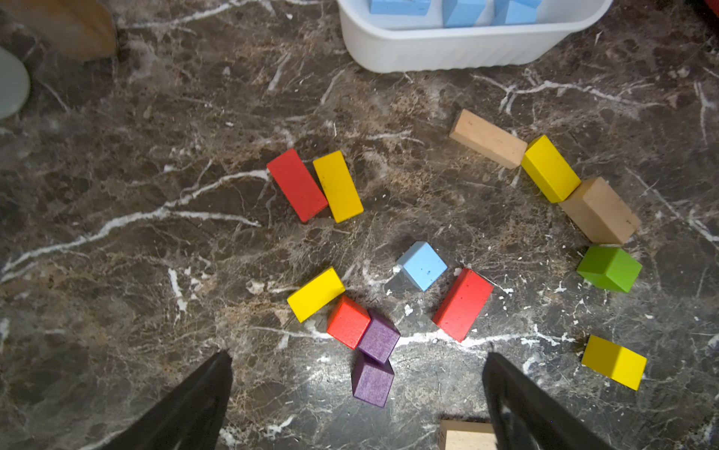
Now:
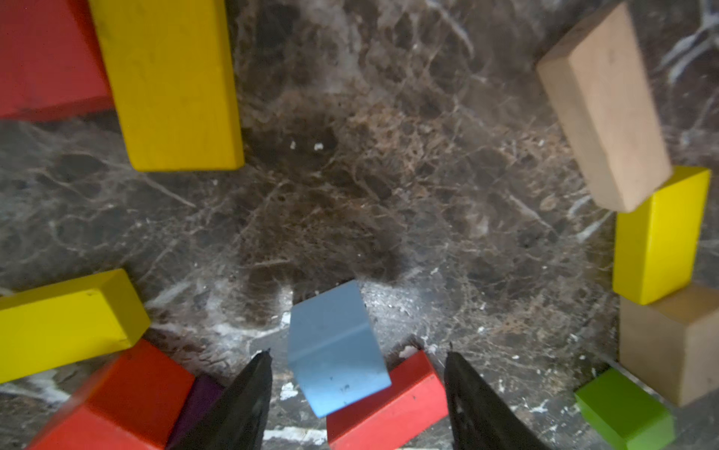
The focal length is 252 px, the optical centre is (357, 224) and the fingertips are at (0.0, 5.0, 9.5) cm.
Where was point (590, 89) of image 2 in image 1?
[469, 134]
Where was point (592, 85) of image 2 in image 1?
[469, 133]
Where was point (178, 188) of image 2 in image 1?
[343, 228]
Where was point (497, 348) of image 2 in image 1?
[505, 256]
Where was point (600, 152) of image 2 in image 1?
[489, 150]
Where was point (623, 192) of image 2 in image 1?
[510, 159]
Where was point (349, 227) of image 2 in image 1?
[406, 220]
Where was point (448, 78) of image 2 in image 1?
[419, 155]
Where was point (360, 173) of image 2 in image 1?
[401, 198]
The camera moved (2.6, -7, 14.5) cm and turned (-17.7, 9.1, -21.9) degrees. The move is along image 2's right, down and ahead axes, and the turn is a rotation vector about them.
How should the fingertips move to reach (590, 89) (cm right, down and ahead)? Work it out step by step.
Match in image 1: (469, 134)
Lens distortion: small
Without the rotation = (469, 134) rotated by (17.7, -9.1, 21.9) degrees = (478, 93)
Disparity in x = 478 - 590 = -112 px
Pixels from centre = 478 - 357 = 121 px
Depth = (focal length * move right - pixels from centre * move ahead) / disparity = (252 * 2.6 - 121 * 14.5) / (-112) = (655.2 - 1754.5) / (-112) = -1099.3 / (-112) = 9.8 cm
Right of the camera ≈ 9.1 cm
Down from the camera ≈ -4.9 cm
From the fingertips = (right, down, depth) - fingertips = (9.1, -4.9, 9.8) - (0.0, 5.0, 9.5) = (9.1, -9.9, 0.3) cm
Between the fingers? no
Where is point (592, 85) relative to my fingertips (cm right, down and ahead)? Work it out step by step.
Match in image 1: (469, 133)
Lens distortion: small, but non-square pixels can throw off triangulation
Estimated depth ≈ 9.1 cm
Right of the camera ≈ 8.6 cm
Down from the camera ≈ -4.7 cm
From the fingertips = (right, down, depth) - fingertips = (8.6, -4.7, 9.1) - (0.0, 5.0, 9.5) = (8.6, -9.7, -0.4) cm
Between the fingers? no
